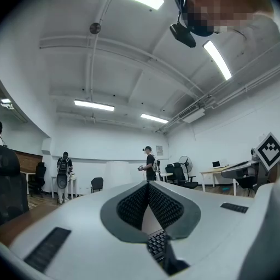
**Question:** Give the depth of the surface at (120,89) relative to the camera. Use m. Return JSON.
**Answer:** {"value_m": 2.54}

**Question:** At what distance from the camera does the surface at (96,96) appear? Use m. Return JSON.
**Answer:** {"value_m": 2.57}

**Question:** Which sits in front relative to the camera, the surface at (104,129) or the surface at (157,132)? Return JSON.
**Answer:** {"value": "surface at (104,129)"}

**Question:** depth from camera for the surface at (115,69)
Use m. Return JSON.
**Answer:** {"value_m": 1.89}

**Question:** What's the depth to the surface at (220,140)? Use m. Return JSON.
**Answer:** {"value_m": 2.33}

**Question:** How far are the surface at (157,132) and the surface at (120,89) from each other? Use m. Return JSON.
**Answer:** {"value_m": 3.15}

